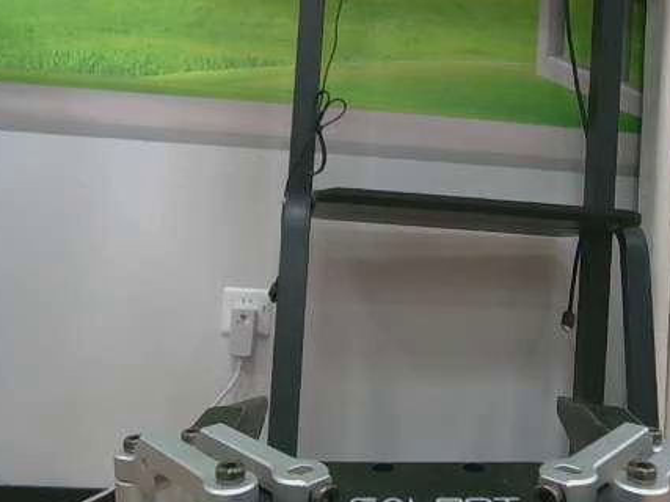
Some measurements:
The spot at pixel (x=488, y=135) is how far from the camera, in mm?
1146 millimetres.
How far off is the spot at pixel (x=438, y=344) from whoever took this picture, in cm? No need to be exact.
114 centimetres.
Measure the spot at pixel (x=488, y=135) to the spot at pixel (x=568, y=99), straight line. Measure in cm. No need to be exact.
17 centimetres.
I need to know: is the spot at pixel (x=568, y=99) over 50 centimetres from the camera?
Yep.
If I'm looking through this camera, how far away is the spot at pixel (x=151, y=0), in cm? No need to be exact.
114 centimetres.
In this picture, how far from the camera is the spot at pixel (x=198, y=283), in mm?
1130 millimetres.
